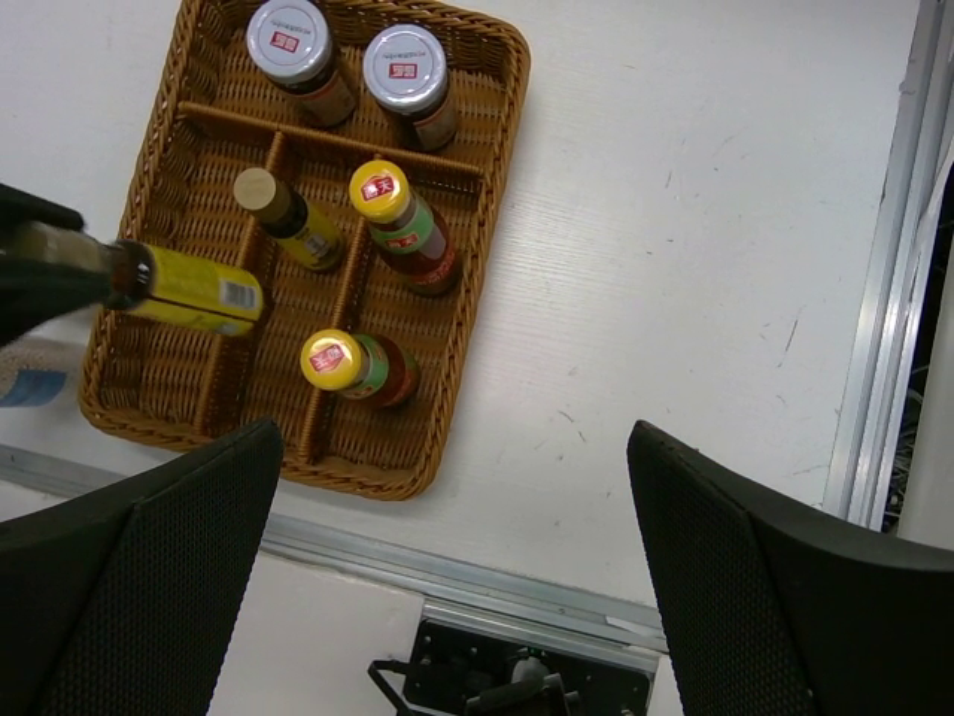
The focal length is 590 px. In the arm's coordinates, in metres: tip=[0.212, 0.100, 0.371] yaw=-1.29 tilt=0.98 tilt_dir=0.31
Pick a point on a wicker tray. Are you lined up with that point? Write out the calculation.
Wicker tray: at (167, 387)
Going straight down, the gripper lands at: (486, 422)
Error right in the image: about -0.280 m
Error up in the image: about 0.029 m
Image right, in the arm's axes = (cos(yaw), sin(yaw)) = (cos(-1.29), sin(-1.29)) = (0.277, -0.961)
Image up, in the arm's axes = (-sin(yaw), cos(yaw)) = (0.961, 0.277)
Move = error right * image right + error up * image up = -0.280 * (0.277, -0.961) + 0.029 * (0.961, 0.277) = (-0.050, 0.277) m
New position = tip + move = (0.212, 0.100) + (-0.050, 0.277) = (0.162, 0.377) m
Length of the move = sqrt((-0.050)^2 + 0.277^2) = 0.281 m
Lined up (within 0.02 m)? 0.281 >= 0.02, so no
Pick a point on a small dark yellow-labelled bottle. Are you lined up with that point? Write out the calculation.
Small dark yellow-labelled bottle: at (289, 220)
Going straight down, the gripper lands at: (486, 422)
Error right in the image: about -0.130 m
Error up in the image: about 0.136 m
Image right, in the arm's axes = (cos(yaw), sin(yaw)) = (cos(-1.29), sin(-1.29)) = (0.277, -0.961)
Image up, in the arm's axes = (-sin(yaw), cos(yaw)) = (0.961, 0.277)
Move = error right * image right + error up * image up = -0.130 * (0.277, -0.961) + 0.136 * (0.961, 0.277) = (0.095, 0.163) m
New position = tip + move = (0.212, 0.100) + (0.095, 0.163) = (0.307, 0.263) m
Length of the move = sqrt(0.095^2 + 0.163^2) = 0.189 m
Lined up (within 0.02 m)? 0.189 >= 0.02, so no
